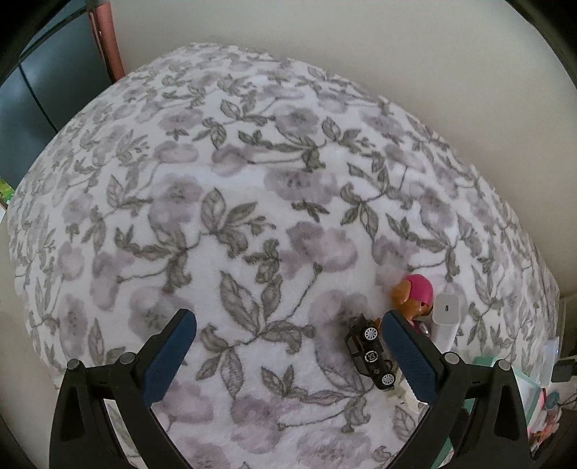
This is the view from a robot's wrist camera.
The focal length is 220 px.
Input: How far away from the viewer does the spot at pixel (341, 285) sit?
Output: ~19.3 cm
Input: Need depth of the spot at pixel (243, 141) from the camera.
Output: ~24.2 cm
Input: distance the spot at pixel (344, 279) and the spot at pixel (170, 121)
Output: ~31.1 cm
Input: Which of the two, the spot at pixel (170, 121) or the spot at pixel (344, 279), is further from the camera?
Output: The spot at pixel (170, 121)
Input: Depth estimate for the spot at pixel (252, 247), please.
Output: ~19.7 cm
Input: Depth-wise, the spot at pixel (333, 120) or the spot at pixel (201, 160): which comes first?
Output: The spot at pixel (201, 160)
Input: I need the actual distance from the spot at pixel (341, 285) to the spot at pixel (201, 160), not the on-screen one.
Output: ~20.3 cm
